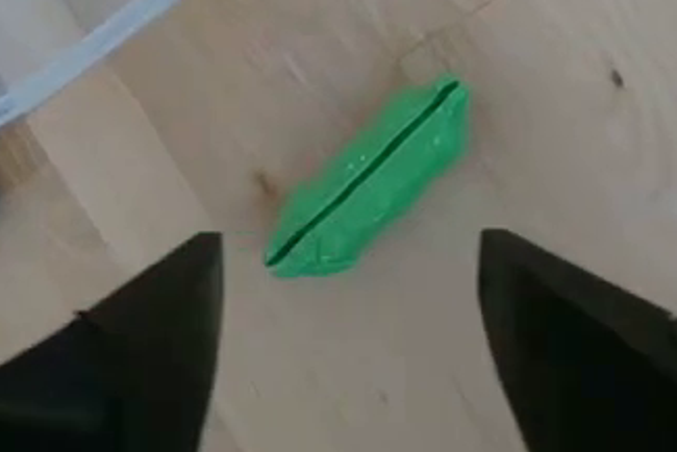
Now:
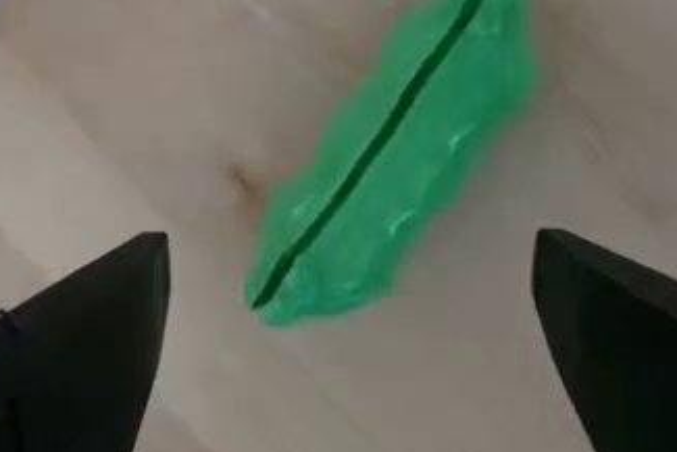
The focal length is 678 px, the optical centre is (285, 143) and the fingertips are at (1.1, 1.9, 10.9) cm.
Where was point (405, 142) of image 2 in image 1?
[386, 172]
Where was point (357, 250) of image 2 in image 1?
[344, 236]
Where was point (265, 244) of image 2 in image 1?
[281, 225]
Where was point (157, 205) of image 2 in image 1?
[199, 191]
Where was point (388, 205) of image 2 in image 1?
[367, 210]
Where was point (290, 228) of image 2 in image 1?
[301, 216]
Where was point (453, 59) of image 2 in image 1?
[423, 128]
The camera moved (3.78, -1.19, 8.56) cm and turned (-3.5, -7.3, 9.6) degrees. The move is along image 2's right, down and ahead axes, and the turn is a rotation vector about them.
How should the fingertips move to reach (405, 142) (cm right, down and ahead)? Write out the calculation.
Match in image 1: (386, 172)
Lens distortion: small
Corrected for the turn = (386, 172) rotated by (3.5, 7.3, -9.6) degrees = (476, 106)
Disparity in x = 476 - 405 = 71 px
Pixels from centre = 476 - 285 = 191 px
Depth = (focal length * move right - pixels from centre * move ahead) / disparity = (678 * 3.78 - 191 * 8.56) / 71 = (2562.84 - 1634.96) / 71 = 927.88 / 71 = 13.1 cm
Right of the camera = (x - centre x) * depth / focal length = (405 - 285) * 13.1 / 678 = 2.3 cm
Down from the camera = (y - centre y) * depth / focal length = (142 - 143) * 13.1 / 678 = 0.0 cm
From the fingertips = (right, down, depth) - fingertips = (2.3, 0.0, 13.1) - (1.1, 1.9, 10.9) = (1.2, -1.9, 2.2) cm
Between the fingers? no
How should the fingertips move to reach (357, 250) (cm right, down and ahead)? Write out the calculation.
Match in image 1: (344, 236)
Lens distortion: small
Corrected for the turn = (344, 236) rotated by (3.5, 7.3, -9.6) degrees = (443, 177)
Disparity in x = 443 - 357 = 86 px
Pixels from centre = 443 - 285 = 158 px
Depth = (focal length * move right - pixels from centre * move ahead) / disparity = (678 * 3.78 - 158 * 8.56) / 86 = (2562.84 - 1352.48) / 86 = 1210.36 / 86 = 14.1 cm
Right of the camera = (x - centre x) * depth / focal length = (357 - 285) * 14.1 / 678 = 1.5 cm
Down from the camera = (y - centre y) * depth / focal length = (250 - 143) * 14.1 / 678 = 2.2 cm
From the fingertips = (right, down, depth) - fingertips = (1.5, 2.2, 14.1) - (1.1, 1.9, 10.9) = (0.4, 0.3, 3.2) cm
Between the fingers? no
